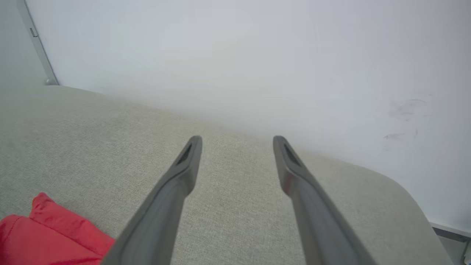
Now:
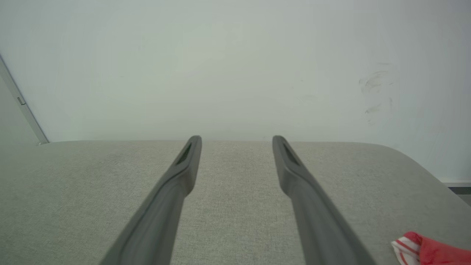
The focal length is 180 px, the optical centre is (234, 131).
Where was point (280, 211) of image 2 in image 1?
[269, 232]
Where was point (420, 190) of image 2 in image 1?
[415, 244]
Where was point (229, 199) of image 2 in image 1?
[221, 205]
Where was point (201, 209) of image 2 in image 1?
[190, 208]
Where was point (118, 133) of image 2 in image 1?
[126, 89]
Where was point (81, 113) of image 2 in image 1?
[92, 60]
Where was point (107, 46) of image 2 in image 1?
out of view
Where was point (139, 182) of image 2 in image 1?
[134, 159]
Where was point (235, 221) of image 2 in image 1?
[221, 232]
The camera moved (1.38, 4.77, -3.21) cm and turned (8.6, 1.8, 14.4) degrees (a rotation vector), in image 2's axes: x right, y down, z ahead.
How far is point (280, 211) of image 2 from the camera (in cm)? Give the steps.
Match in image 1: (269, 232)
Lens distortion: small
Corrected for the turn = (269, 232) rotated by (-8.6, -1.8, -14.4) degrees = (296, 257)
Disparity in y = 257 - 211 = 46 px
Pixels from centre = 257 - 131 = 126 px
Depth = (focal length * move down - pixels from centre * move ahead) / disparity = (180 * 4.77 - 126 * (-3.21)) / 46 = (858.6 - (-404.46)) / 46 = 1263.06 / 46 = 27.5 cm
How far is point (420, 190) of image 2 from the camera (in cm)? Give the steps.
Match in image 1: (415, 244)
Lens distortion: too large to triangulate
Depth by eye: about 29.6 cm
